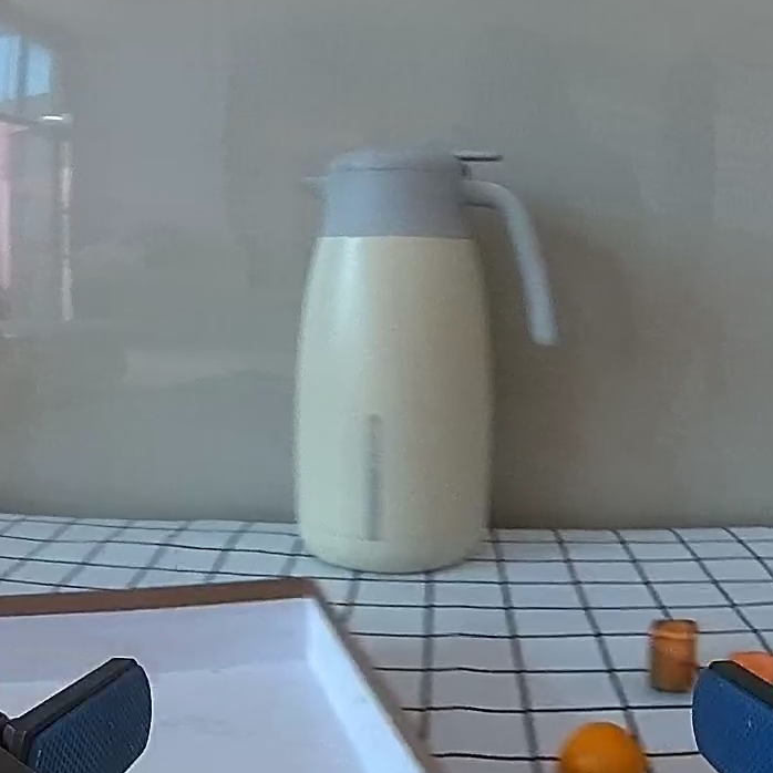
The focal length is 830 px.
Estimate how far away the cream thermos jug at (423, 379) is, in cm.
53.2
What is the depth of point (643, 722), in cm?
36.0
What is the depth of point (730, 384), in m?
0.628
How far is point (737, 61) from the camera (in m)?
0.572
